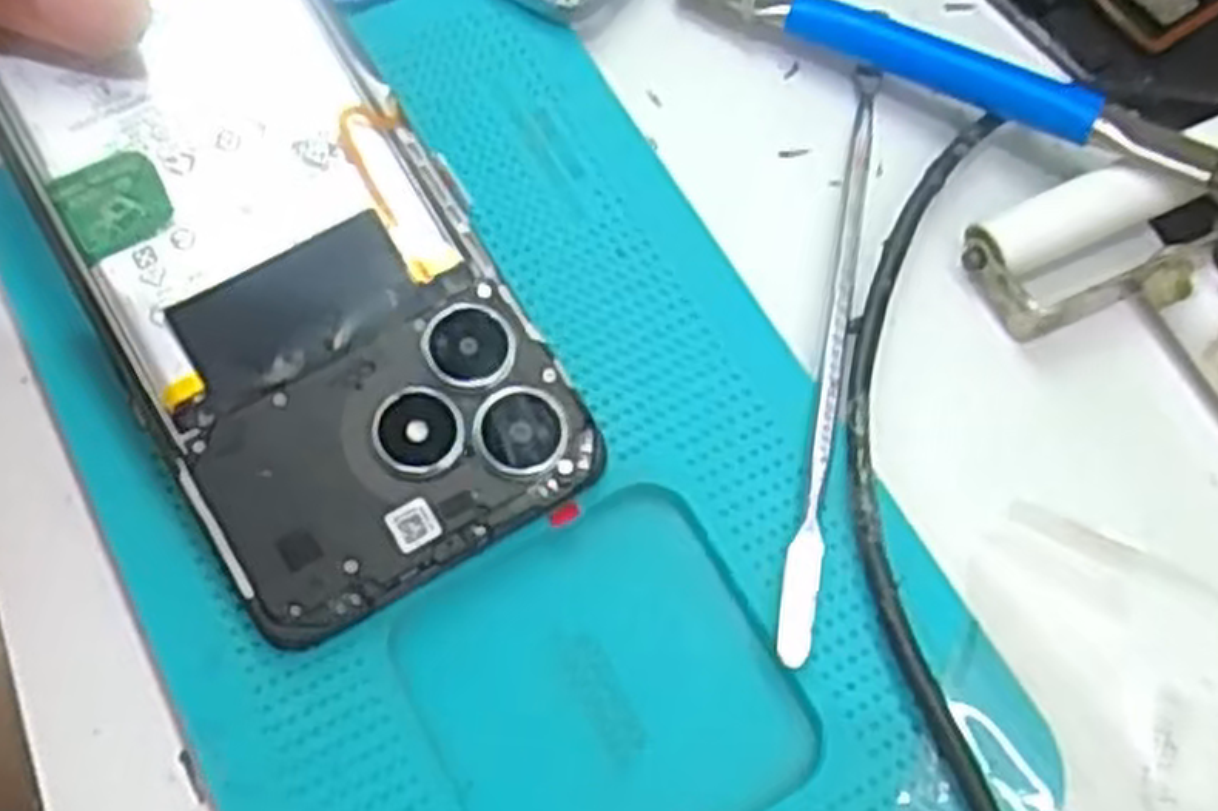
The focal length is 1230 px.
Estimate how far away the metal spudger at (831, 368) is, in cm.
25.8
